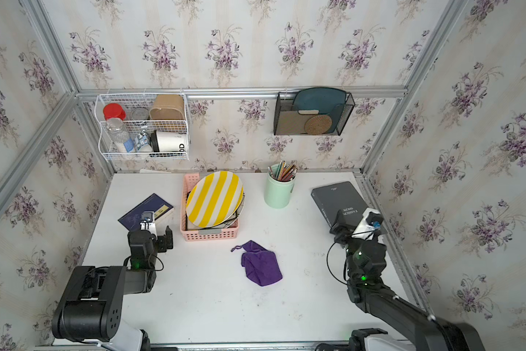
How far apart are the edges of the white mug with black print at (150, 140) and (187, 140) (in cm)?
12.7
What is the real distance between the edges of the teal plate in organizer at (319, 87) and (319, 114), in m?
0.091
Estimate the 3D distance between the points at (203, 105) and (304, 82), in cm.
38.5
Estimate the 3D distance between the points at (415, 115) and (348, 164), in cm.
35.2
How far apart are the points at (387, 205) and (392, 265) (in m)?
0.292
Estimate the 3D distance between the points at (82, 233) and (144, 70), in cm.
64.3
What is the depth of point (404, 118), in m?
1.021
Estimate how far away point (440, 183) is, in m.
0.859
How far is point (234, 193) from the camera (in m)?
1.008
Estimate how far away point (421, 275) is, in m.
0.938
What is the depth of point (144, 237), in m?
0.738
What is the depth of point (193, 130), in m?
1.122
